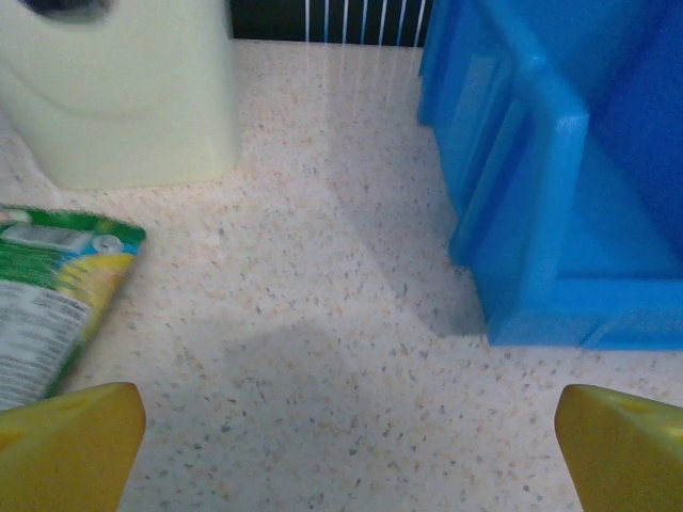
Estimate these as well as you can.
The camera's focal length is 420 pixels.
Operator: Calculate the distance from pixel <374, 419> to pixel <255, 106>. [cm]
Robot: approx 25.1 centimetres
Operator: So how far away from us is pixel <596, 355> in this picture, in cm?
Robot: I'd estimate 20.2 centimetres.
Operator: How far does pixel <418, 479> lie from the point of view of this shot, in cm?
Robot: 16.2 centimetres or so.
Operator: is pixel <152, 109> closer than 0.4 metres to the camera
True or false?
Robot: true
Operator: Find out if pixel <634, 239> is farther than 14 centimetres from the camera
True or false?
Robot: true
